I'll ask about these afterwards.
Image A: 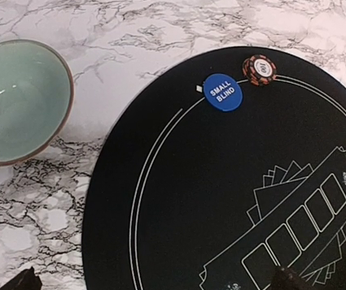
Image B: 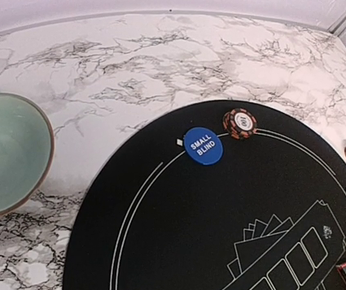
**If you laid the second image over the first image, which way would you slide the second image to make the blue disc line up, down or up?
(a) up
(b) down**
(a) up

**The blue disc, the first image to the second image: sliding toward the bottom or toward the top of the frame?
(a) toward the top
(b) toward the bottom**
(b) toward the bottom

